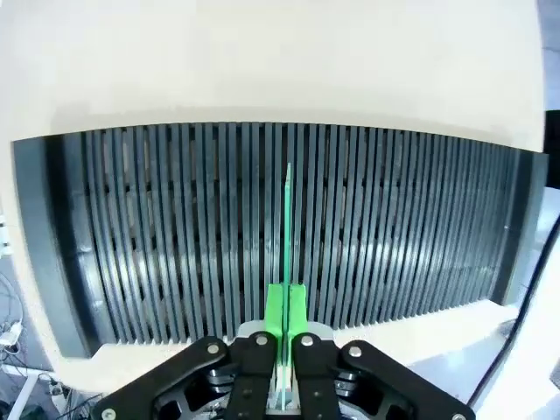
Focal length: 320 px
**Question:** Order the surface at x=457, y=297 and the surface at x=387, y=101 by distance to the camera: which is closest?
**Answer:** The surface at x=387, y=101

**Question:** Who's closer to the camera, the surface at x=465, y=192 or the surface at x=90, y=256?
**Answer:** The surface at x=90, y=256

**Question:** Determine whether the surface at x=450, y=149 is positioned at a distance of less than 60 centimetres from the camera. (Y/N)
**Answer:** Y

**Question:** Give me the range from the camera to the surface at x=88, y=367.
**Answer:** Roughly 25.8 centimetres

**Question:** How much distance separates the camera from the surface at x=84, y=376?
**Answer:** Roughly 26.0 centimetres

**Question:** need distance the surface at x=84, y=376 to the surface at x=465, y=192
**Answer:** Roughly 43.2 centimetres

